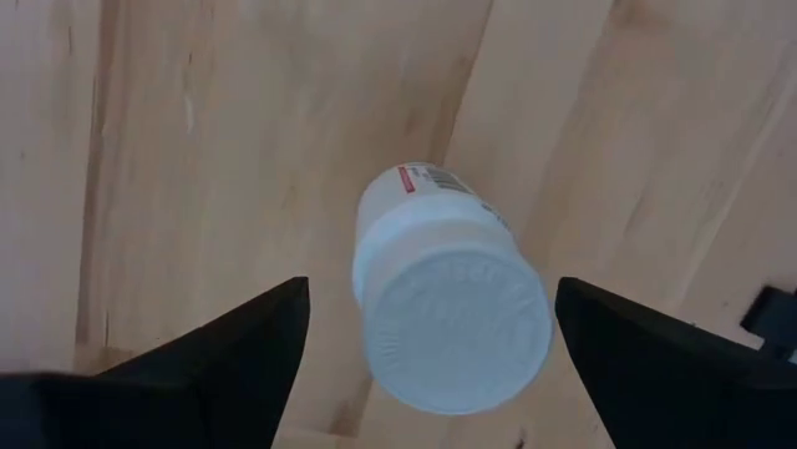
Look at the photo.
<question>The distance from the gripper fingertips to the white bottle at x=451, y=306 is what? Reply in plain English.</question>
<answer>Estimated at 0.024 metres.</answer>
